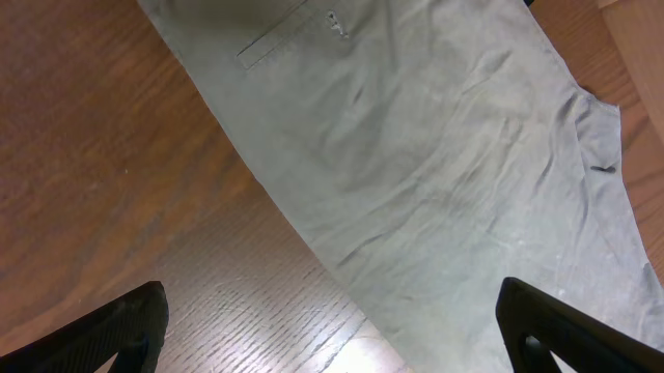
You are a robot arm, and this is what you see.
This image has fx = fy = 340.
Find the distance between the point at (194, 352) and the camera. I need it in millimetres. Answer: 261 mm.
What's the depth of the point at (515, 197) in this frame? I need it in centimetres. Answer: 30 cm.
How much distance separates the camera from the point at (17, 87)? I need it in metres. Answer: 0.22 m.
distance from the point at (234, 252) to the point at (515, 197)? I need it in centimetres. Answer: 25 cm.
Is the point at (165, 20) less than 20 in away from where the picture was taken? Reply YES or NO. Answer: YES.
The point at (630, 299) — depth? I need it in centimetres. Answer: 35 cm.
